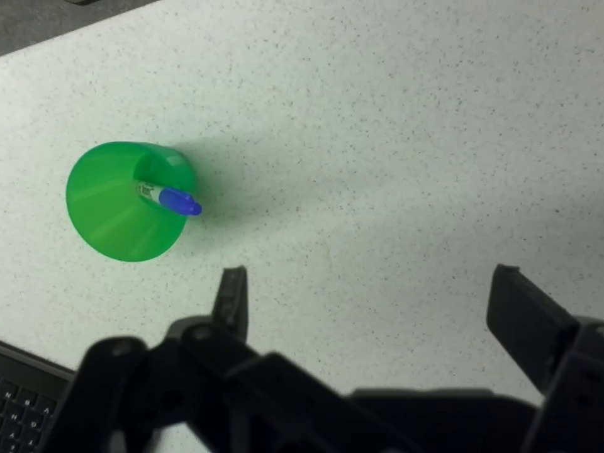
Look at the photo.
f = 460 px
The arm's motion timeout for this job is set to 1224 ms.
Question: The surface at x=96, y=308 and the surface at x=124, y=207: which is further from the camera? Use a full sentence.
Answer: Measured from the camera, the farther of the surface at x=96, y=308 and the surface at x=124, y=207 is the surface at x=96, y=308.

Question: Is the gap between the camera and the surface at x=508, y=147 smaller than 10 cm?
Answer: No.

Question: whether the surface at x=561, y=379 is farther from the viewer than the surface at x=360, y=169
Answer: No.

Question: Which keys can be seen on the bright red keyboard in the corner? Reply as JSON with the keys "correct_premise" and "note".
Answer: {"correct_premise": false, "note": "The keyboard in the corner is black, not bright red."}

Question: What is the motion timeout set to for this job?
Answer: The motion timeout is set to 1224 ms.

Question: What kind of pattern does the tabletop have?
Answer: Small dark speckles on white

Question: In this picture, how far from the camera is the cup located at x=116, y=217? Measure in cm. Round it. Use a full sentence.
Answer: As far as I can tell, the cup located at x=116, y=217 is 29 cm from the camera.

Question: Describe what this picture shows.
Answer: A robot's black gripper is above a speckled white table that holds a green cup with a blue-capped marker in it, with part of a black keyboard at the lower left.

